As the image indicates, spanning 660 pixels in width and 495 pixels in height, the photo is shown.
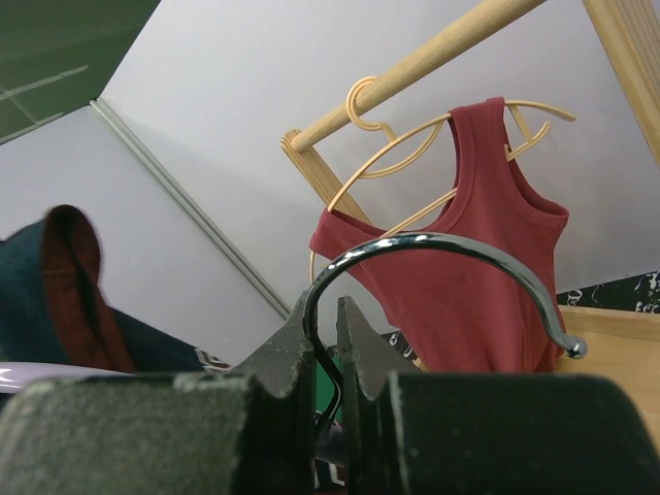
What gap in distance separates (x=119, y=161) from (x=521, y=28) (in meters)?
0.918

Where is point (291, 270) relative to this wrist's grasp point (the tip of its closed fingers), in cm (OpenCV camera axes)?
(-11.6, 3.2, 96.6)

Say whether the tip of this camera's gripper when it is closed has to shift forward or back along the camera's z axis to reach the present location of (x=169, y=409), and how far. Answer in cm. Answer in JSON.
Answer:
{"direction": "back", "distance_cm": 11.7}

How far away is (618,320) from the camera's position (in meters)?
0.640

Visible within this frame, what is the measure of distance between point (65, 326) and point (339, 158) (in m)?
0.657

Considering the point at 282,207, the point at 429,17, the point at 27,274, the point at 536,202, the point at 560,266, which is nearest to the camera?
the point at 27,274

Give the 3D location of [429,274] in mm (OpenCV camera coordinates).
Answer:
(138, 33, 583)

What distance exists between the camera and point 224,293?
1.102 meters

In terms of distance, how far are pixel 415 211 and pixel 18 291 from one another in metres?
0.711

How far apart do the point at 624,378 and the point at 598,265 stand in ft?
0.795

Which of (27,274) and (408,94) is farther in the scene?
(408,94)

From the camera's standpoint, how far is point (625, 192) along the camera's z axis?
26.26 inches

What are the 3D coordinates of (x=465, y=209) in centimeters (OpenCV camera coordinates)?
(18.0, -5.8, 55.3)

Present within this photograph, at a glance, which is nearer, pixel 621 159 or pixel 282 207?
pixel 621 159

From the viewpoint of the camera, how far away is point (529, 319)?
600 mm

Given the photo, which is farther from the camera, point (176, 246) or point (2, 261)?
point (176, 246)

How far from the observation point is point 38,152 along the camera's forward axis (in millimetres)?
880

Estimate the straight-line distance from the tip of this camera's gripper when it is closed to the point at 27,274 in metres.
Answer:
0.211

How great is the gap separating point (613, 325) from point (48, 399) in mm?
792

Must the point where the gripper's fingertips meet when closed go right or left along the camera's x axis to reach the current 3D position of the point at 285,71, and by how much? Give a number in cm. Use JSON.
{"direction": "left", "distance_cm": 9.2}

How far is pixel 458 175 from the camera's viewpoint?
0.551 meters

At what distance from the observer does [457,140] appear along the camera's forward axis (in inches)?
21.31

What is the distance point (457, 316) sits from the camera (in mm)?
603

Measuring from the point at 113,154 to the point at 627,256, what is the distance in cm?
114.5

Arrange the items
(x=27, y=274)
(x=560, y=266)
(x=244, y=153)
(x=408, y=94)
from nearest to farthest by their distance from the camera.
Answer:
(x=27, y=274)
(x=408, y=94)
(x=560, y=266)
(x=244, y=153)

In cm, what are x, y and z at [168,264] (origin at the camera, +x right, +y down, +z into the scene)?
(-41.8, 3.2, 101.6)

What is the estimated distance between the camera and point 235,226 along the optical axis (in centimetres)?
109.0
